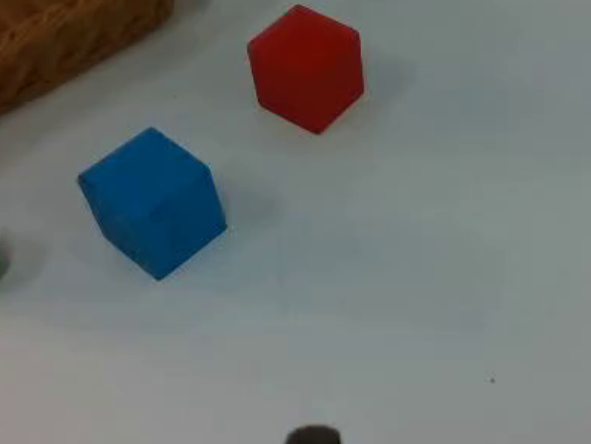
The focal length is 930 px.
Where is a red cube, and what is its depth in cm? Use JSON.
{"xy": [304, 59], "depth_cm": 53.8}
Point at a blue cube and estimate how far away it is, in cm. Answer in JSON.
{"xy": [151, 195], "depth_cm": 47.2}
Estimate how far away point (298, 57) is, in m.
0.539
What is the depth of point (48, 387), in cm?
45.8
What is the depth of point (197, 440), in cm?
43.4
